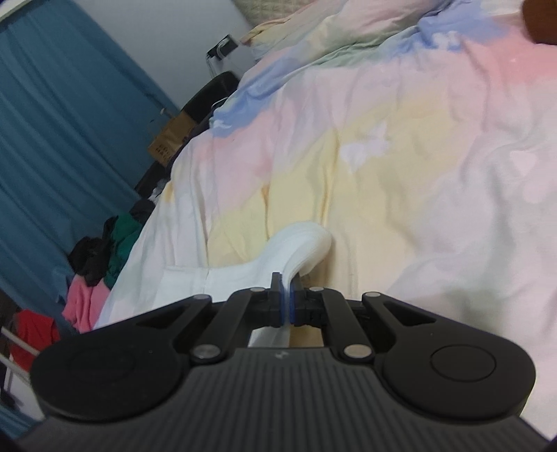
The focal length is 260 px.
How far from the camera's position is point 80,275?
1.101 metres

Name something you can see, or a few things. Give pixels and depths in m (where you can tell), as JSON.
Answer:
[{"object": "cardboard box", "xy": [170, 142], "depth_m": 1.414}, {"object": "white garment", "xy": [299, 247]}]

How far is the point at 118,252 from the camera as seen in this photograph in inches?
40.09

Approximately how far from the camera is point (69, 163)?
1.193 m

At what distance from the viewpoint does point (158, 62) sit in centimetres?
144.7

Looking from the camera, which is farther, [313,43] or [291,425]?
[313,43]

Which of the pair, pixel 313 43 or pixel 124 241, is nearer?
pixel 313 43

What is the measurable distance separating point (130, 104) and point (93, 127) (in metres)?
0.328

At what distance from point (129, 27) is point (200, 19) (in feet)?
2.129

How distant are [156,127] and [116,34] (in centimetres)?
88.2

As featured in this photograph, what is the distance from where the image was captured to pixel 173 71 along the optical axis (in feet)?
4.912

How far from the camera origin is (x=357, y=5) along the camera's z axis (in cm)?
39.5

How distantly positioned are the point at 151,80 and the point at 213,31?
72.7 centimetres

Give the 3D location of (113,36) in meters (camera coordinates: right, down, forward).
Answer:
(-1.298, -1.404, 1.273)

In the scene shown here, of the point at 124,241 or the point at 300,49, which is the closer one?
the point at 300,49

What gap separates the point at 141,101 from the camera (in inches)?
60.80

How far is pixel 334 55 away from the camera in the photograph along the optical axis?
0.452 m

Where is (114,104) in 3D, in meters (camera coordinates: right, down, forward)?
(-1.182, -0.813, 1.393)
